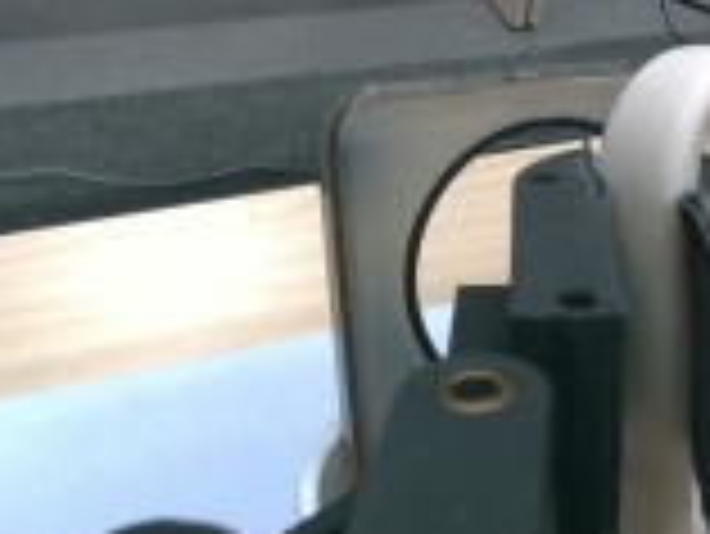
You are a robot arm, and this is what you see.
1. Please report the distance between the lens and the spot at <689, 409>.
Around 0.094 m
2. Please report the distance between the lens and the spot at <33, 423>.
Around 0.298 m
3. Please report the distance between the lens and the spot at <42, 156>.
Around 1.475 m
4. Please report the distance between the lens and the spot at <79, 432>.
Around 0.296 m
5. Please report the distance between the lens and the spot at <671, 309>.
Around 0.094 m
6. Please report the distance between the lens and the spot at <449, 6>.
Around 1.841 m
